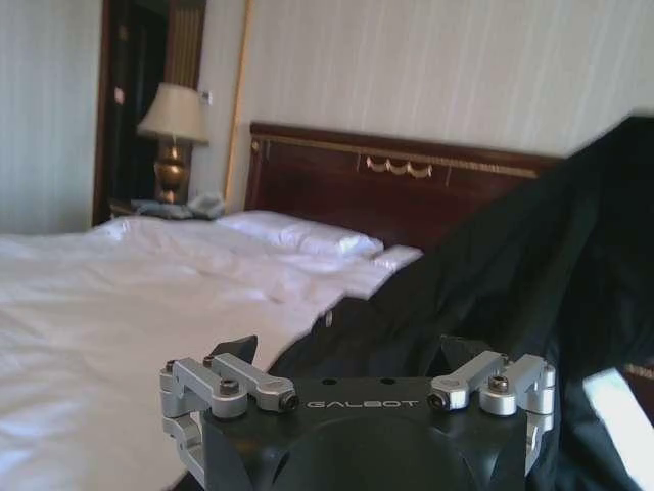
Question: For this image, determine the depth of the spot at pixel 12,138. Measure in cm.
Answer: 294

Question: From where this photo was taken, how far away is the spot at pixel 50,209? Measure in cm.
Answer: 326

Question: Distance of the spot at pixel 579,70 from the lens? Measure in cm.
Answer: 166

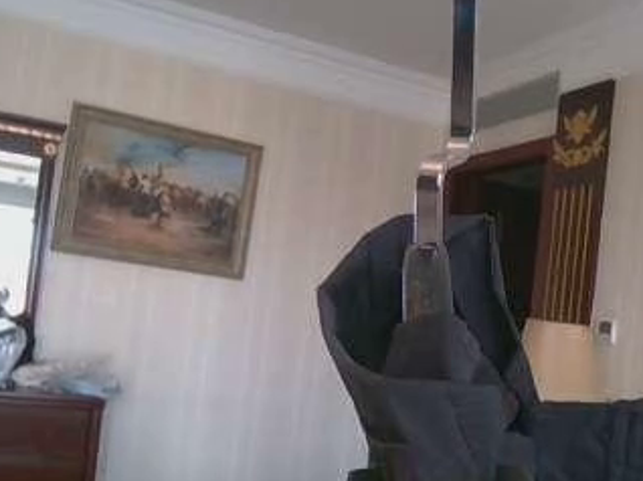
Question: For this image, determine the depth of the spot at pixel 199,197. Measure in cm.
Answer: 359

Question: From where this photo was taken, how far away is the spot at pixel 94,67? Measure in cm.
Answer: 346

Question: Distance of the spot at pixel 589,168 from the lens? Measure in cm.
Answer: 303

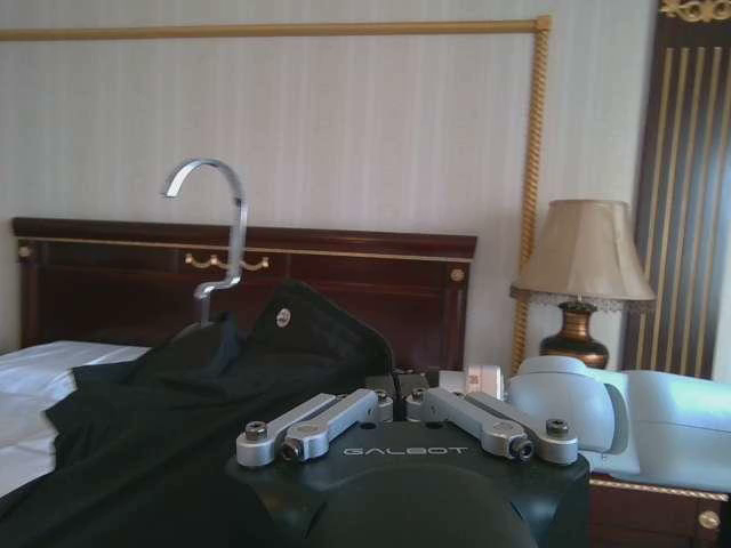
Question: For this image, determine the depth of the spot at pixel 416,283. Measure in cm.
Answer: 172

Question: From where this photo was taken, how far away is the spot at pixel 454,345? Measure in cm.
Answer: 171

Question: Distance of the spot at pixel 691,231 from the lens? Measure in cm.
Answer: 159

